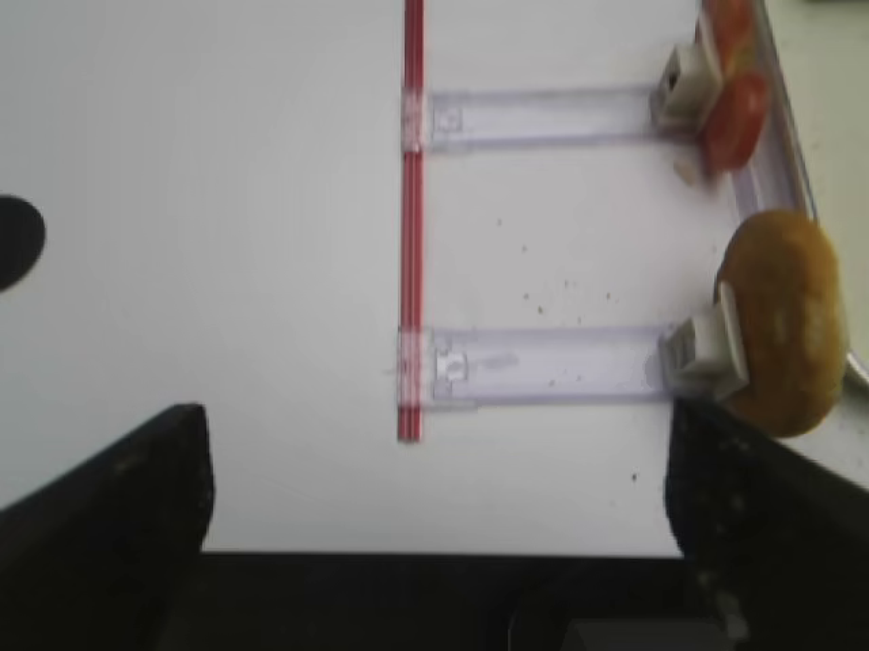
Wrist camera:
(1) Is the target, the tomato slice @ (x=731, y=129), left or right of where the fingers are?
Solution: right
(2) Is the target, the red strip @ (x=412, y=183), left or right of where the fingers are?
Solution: left
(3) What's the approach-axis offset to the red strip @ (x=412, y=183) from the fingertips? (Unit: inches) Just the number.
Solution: 9.5
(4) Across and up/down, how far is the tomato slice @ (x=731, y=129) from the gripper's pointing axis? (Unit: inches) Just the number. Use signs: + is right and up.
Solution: (5.2, 1.2)
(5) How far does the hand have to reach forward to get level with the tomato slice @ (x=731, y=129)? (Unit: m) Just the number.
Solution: 0.199
